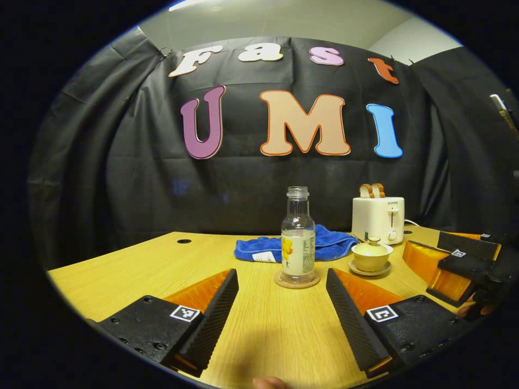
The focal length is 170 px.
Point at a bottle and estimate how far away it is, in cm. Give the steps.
Pixel: (296, 224)
Endpoints: (281, 235), (314, 235)
Span in the image = 314 - 281 = 33 px
Actual span ~ 5.5 cm
Depth = focal length * actual span / span in the image = 170 * 5.5 / 33 = 28.3 cm
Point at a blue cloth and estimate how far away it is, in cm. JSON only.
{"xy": [335, 242], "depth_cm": 43.2}
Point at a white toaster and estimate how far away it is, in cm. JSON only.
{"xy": [379, 212], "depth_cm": 43.0}
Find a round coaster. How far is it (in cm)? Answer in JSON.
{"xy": [279, 280], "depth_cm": 29.6}
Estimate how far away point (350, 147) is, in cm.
62.0
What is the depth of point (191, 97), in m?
0.587
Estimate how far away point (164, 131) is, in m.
0.592
